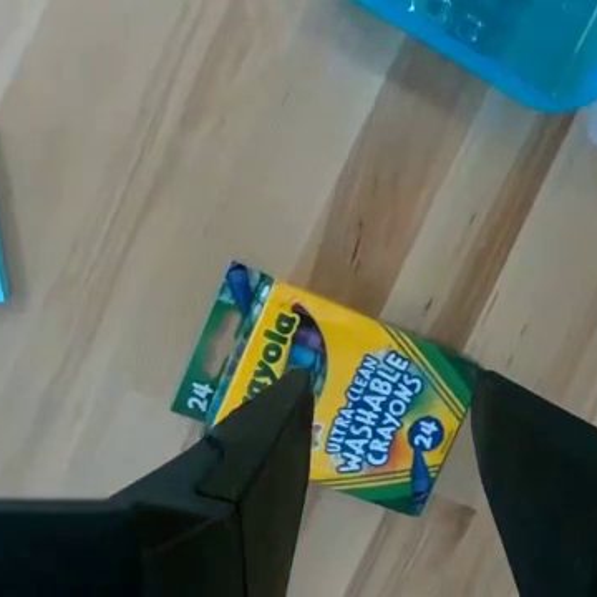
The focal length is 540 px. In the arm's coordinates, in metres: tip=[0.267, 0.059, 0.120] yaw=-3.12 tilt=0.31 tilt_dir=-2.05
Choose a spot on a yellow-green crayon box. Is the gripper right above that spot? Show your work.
Yellow-green crayon box: pixel (390, 380)
Where the gripper would land: (336, 330)
Gap right in the picture ≈ 0.024 m
Gap up in the picture ≈ -0.023 m
Picture right, in the arm's axes = (cos(yaw), sin(yaw)) = (cos(-3.12), sin(-3.12)) = (-1.000, -0.022)
Picture up, in the arm's axes = (-sin(yaw), cos(yaw)) = (0.022, -1.000)
Move = gap right · picture right + gap up · picture up = 0.024 · (-1.000, -0.022) + (-0.023) · (0.022, -1.000) = (-0.025, 0.022) m
New position = tip + move = (0.267, 0.059) + (-0.025, 0.022) = (0.242, 0.081) m
Distance to move = √((-0.025)² + 0.022²) = 0.033 m
Lined up (within 0.02 m)? 0.033 ≥ 0.02, so no
